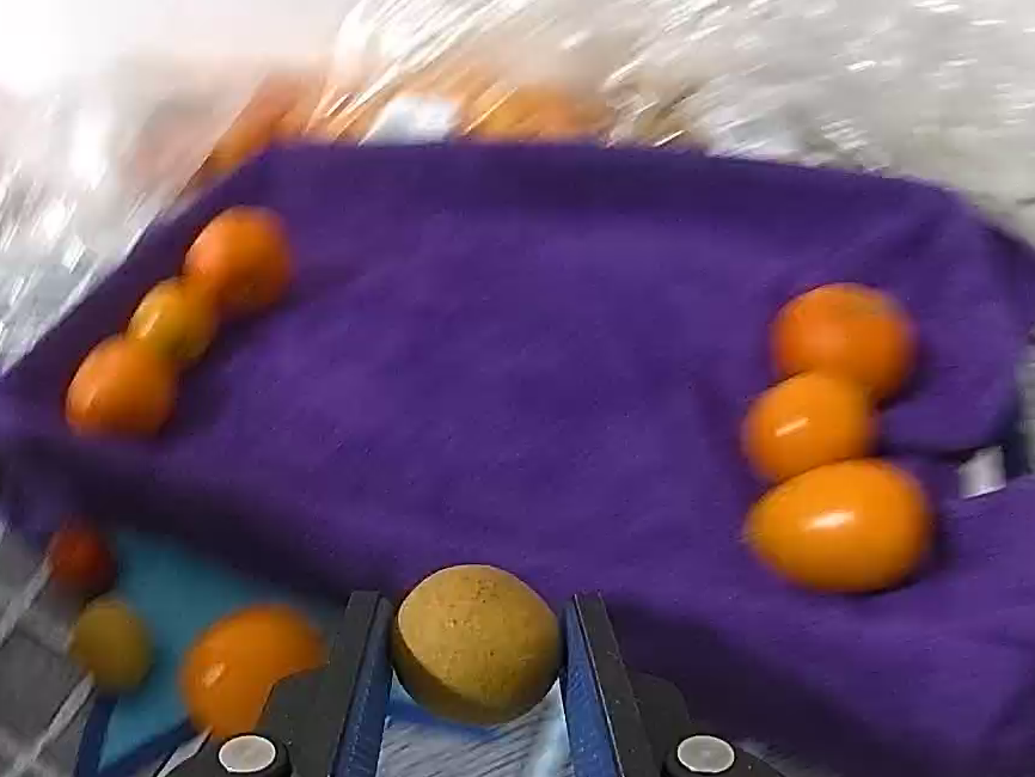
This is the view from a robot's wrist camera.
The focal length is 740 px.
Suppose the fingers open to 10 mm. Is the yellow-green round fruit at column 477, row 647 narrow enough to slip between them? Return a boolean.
False

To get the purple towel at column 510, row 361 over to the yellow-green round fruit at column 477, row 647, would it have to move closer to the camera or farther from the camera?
closer

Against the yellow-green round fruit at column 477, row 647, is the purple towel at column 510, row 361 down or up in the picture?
up

